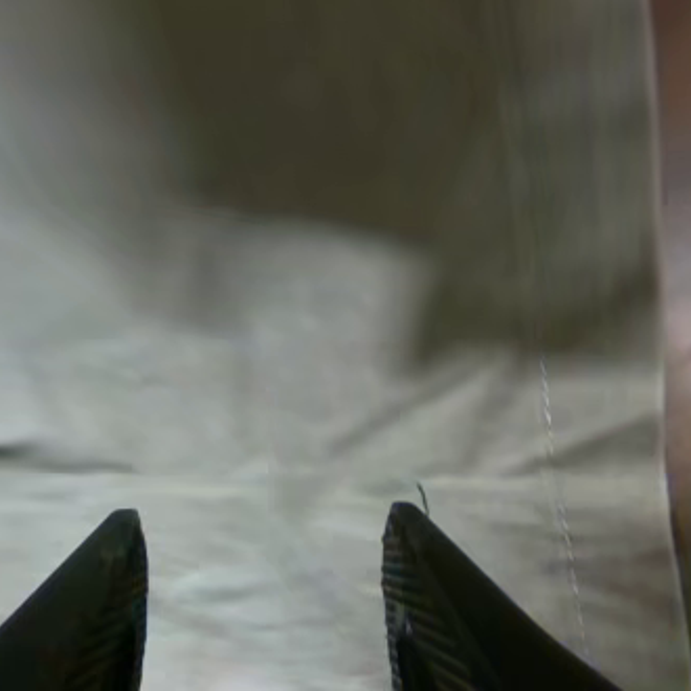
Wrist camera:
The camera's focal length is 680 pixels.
(1) Give the end-effector-frame move to the cloth near column 120, row 252, all three parts. Roughly is fine.
Solution: Move 2 centimetres to the left, 3 centimetres up and 3 centimetres forward.
